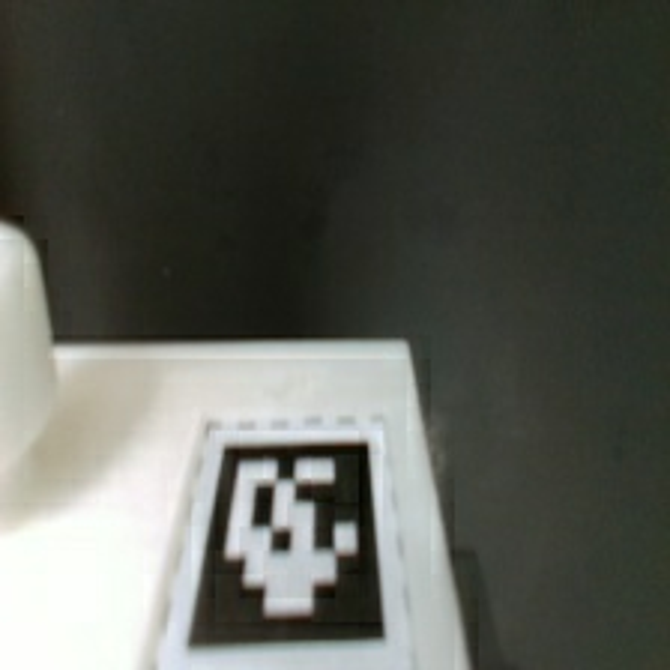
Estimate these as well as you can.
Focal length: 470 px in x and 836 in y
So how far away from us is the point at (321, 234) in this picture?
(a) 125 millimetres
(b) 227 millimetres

a

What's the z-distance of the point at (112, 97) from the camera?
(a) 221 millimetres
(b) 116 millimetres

b

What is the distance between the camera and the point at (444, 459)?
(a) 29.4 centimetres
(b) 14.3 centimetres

b

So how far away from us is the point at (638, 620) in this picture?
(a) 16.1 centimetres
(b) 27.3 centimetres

a

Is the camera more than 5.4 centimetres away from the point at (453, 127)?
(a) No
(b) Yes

b

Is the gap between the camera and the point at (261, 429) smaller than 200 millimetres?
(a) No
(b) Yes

b

